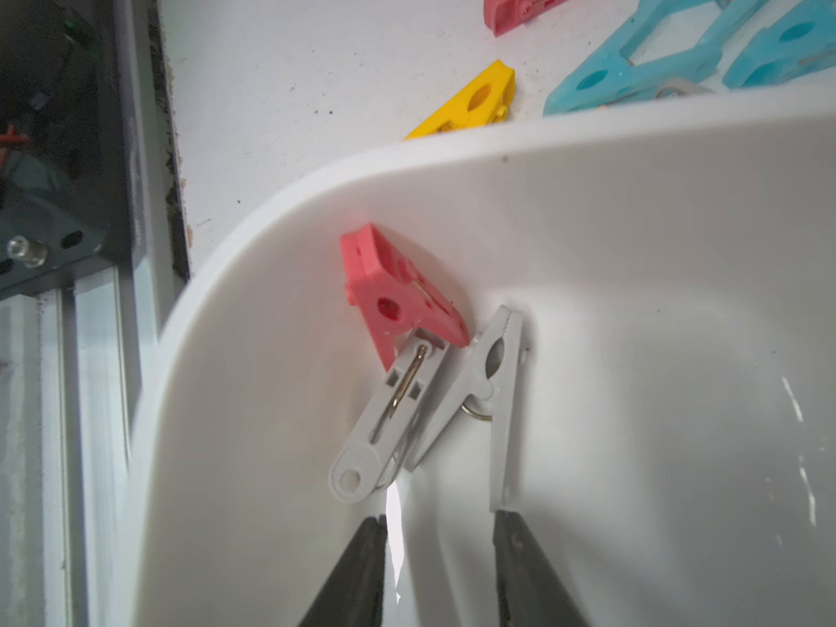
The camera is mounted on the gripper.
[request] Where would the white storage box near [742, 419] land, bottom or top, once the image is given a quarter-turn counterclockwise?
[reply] top
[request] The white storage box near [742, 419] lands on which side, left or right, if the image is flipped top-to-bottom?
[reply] right
